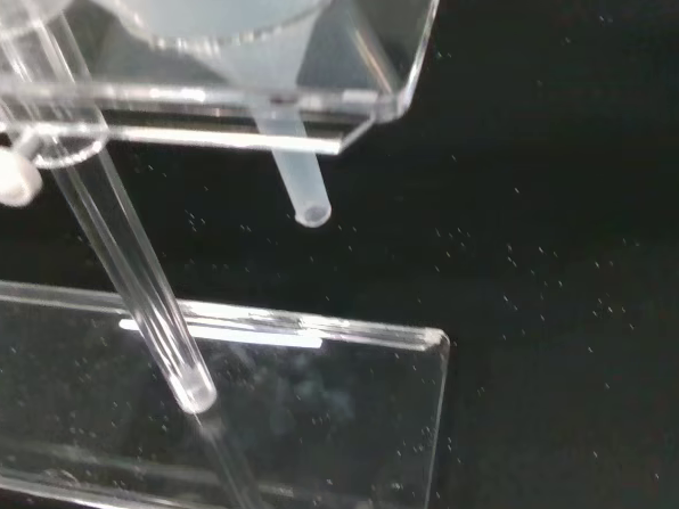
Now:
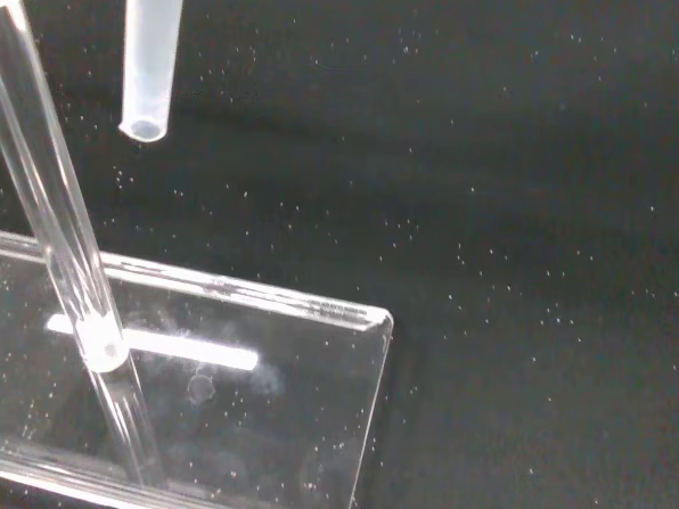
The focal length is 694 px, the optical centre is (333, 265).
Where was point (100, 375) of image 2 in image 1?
[194, 415]
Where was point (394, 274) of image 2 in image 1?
[447, 286]
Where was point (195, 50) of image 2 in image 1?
hidden
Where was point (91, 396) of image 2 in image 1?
[189, 436]
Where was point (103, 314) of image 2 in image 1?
[188, 363]
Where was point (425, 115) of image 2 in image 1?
[462, 120]
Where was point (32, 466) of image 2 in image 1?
[148, 502]
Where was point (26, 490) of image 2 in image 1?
out of view
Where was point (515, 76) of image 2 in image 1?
[548, 65]
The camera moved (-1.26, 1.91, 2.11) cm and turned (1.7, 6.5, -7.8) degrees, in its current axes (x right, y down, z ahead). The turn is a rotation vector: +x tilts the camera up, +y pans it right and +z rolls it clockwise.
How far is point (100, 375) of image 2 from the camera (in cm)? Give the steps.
Same point in image 1: (194, 415)
Lens distortion: small
With the camera's turn undone = (194, 415) rotated by (-1.7, -6.5, 7.8) degrees = (87, 415)
Disparity in y = 415 - 375 = 40 px
Pixels from centre = 415 - 265 = 150 px
Depth = (focal length * move down - pixels from centre * move ahead) / disparity = (694 * 1.91 - 150 * 2.11) / 40 = (1325.54 - 316.5) / 40 = 1009.04 / 40 = 25.2 cm
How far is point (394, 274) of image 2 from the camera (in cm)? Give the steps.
Same point in image 1: (447, 286)
Lens distortion: small
With the camera's turn undone = (447, 286) rotated by (-1.7, -6.5, 7.8) degrees = (362, 316)
Disparity in y = 316 - 274 = 42 px
Pixels from centre = 316 - 265 = 51 px
Depth = (focal length * move down - pixels from centre * move ahead) / disparity = (694 * 1.91 - 51 * 2.11) / 42 = (1325.54 - 107.61) / 42 = 1217.93 / 42 = 29.0 cm
